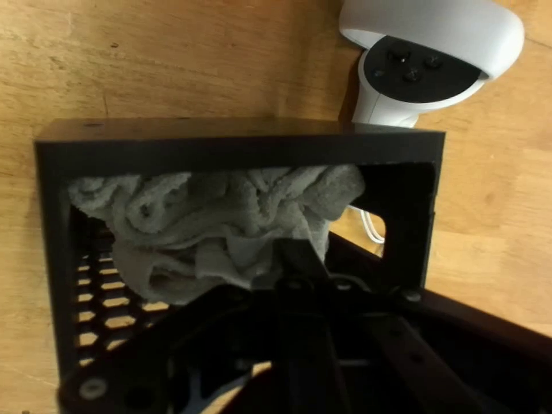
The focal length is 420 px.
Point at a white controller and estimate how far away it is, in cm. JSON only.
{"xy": [441, 45], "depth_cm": 19.3}
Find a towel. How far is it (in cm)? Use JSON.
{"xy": [196, 223], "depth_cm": 17.1}
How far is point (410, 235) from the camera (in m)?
0.163
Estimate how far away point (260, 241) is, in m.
0.172
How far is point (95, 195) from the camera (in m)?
0.156
